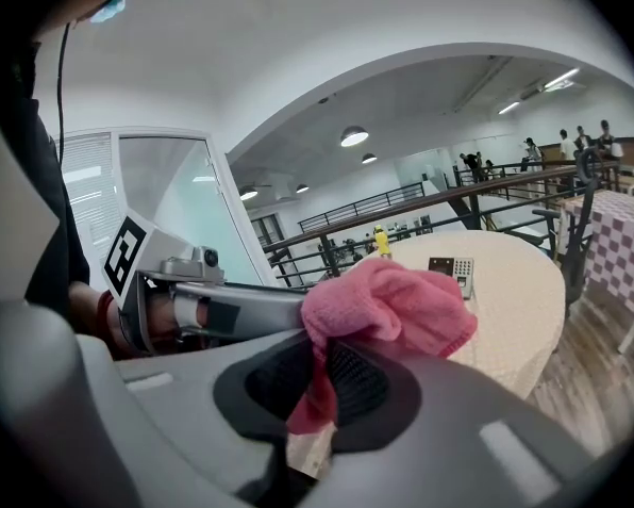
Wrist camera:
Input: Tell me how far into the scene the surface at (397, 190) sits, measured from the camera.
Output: ~6.24 meters
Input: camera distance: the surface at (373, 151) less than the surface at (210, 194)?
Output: no
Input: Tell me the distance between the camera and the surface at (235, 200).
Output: ~1.68 meters
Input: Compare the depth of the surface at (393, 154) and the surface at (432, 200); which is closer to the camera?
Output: the surface at (432, 200)
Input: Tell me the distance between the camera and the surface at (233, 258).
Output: ~1.86 meters
